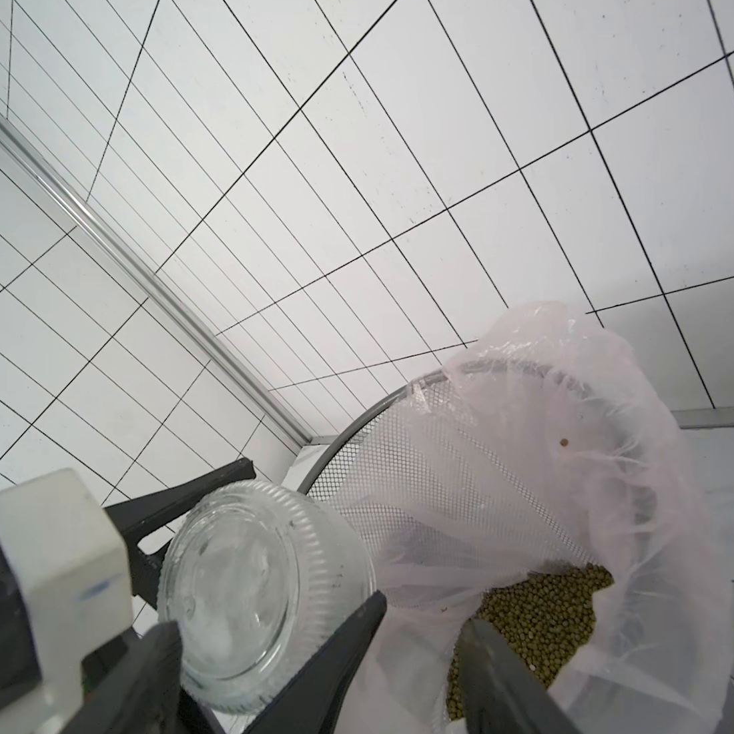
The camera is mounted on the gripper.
Compute the lateral displacement of the olive-green mung beans seen at [548, 615] from the center of the fingertips. Measure in inches. No need to be exact. Answer: right by 7 inches
What's the along-axis gap between the gripper tips and the olive-green mung beans seen at [548, 615]? Measure in inches. No need to be exact. Answer: approximately 8 inches
